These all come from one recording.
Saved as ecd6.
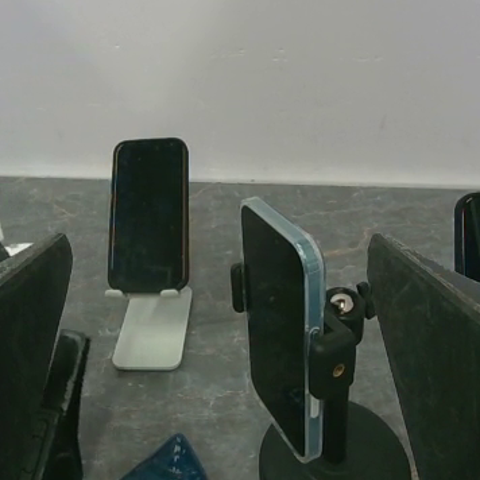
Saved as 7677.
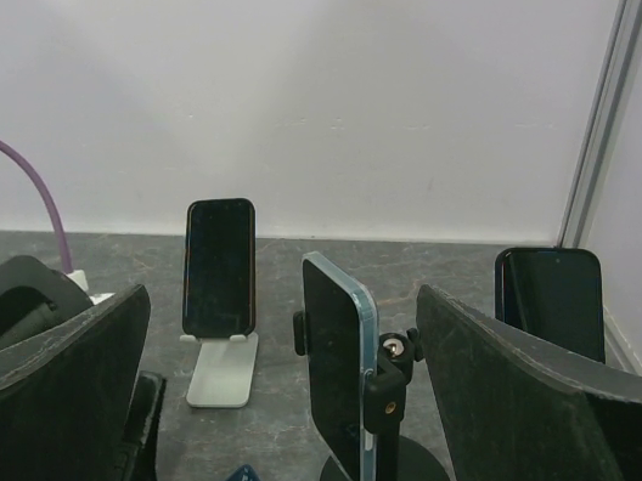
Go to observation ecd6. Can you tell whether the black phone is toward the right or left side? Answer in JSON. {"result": "left"}
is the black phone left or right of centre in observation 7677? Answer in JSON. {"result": "left"}
